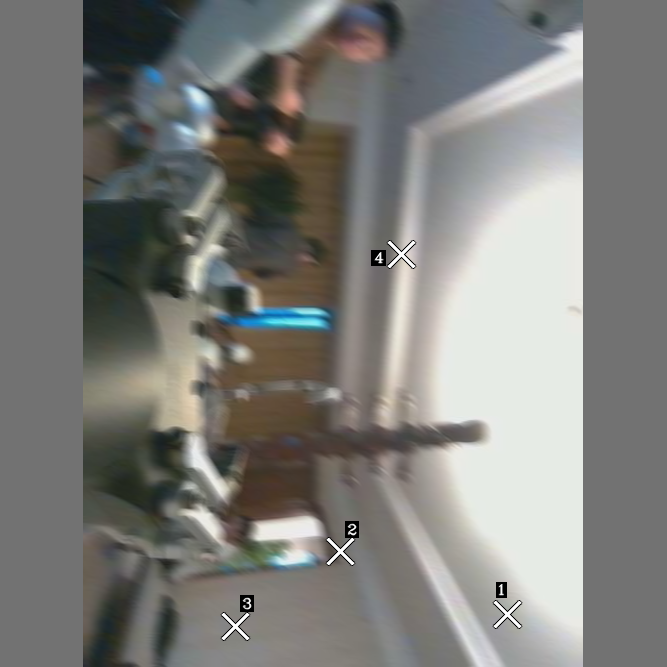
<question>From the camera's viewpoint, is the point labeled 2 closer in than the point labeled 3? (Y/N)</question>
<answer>N</answer>
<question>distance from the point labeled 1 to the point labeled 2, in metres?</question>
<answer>roughly 2.53 metres</answer>
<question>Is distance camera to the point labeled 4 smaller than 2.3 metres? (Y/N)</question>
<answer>N</answer>
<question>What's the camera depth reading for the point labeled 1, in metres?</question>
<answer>roughly 2.36 metres</answer>
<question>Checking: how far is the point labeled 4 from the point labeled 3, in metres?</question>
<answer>roughly 3.68 metres</answer>
